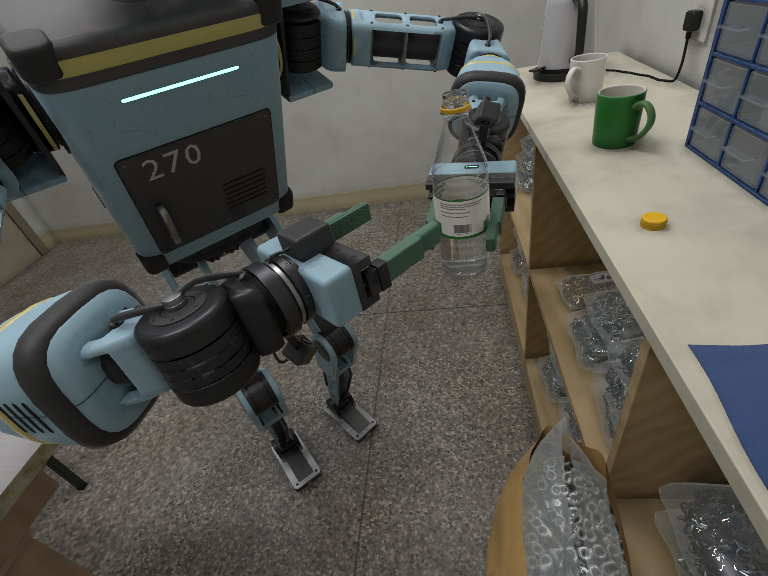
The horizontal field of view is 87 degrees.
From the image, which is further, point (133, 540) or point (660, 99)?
point (133, 540)

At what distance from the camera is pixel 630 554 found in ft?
1.935

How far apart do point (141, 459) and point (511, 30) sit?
97.02 inches

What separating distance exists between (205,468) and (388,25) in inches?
54.08

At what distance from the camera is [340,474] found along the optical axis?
125.3 cm

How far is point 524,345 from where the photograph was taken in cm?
140.8

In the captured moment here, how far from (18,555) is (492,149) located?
977mm

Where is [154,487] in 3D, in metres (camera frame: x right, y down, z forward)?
(-0.748, 0.651, 1.331)

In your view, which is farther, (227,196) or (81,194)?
(81,194)

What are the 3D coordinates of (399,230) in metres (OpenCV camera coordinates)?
(0.090, -0.332, 2.357)

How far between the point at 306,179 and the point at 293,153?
17.8 centimetres

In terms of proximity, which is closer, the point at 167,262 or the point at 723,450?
the point at 723,450

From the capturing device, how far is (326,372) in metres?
1.143

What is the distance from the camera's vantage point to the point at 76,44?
470mm

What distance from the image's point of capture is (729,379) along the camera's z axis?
14.32 inches

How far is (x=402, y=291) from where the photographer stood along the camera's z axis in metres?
1.908

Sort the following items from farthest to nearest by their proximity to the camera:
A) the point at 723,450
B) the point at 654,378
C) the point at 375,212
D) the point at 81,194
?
the point at 81,194 → the point at 375,212 → the point at 654,378 → the point at 723,450

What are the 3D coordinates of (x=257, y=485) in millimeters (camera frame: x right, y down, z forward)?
(-395, 616, 1273)

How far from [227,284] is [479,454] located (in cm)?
111.5

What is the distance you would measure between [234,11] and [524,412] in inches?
49.72

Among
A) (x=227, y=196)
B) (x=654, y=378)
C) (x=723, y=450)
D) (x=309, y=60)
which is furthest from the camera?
(x=227, y=196)

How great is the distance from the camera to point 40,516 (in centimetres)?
132.1

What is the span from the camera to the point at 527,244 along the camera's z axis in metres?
1.235
